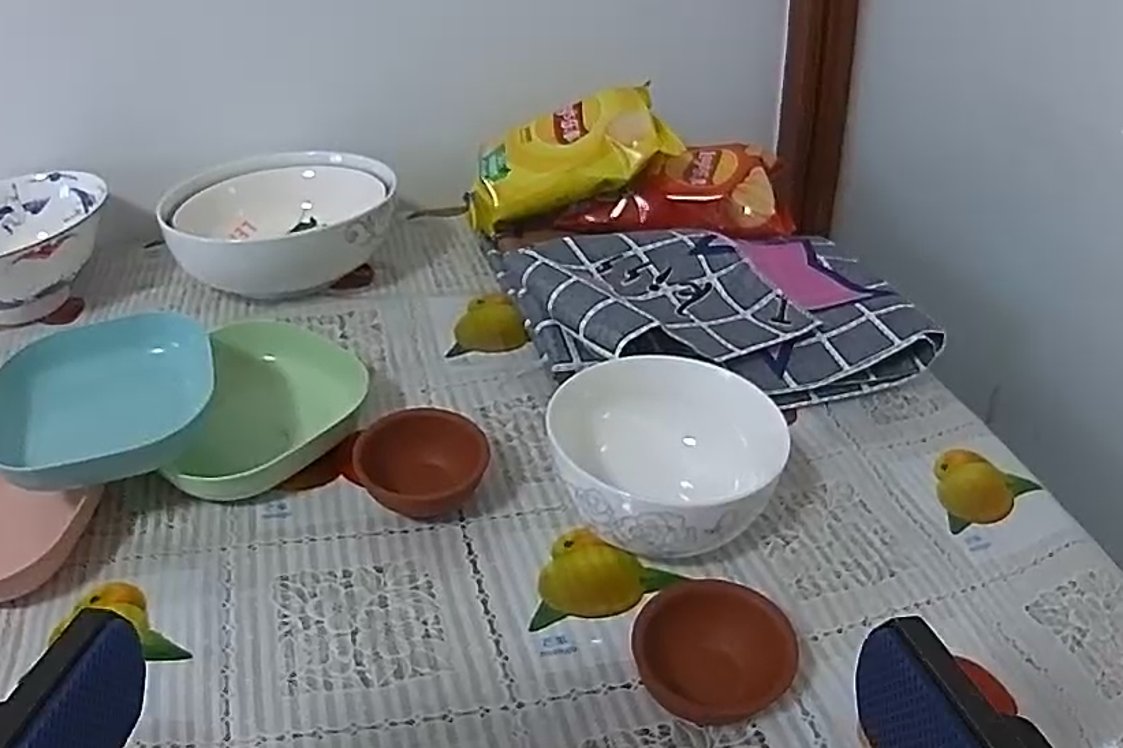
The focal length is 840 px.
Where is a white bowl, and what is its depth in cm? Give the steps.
Position in the image: (671, 449)
Edge pixels: (553, 457), (787, 457)
Apparent size = 787 − 553 = 234 px
Actual size ≈ 11.7 cm
Distance from the camera = focal length × actual size / apparent size = 840 × 11.7 / 234 = 42.0 cm
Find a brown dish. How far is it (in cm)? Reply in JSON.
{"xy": [716, 646], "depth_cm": 34.8}
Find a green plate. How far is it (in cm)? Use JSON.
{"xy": [291, 388], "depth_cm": 53.0}
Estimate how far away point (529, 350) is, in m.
0.577
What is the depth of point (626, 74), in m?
0.778
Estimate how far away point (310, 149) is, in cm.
74.1
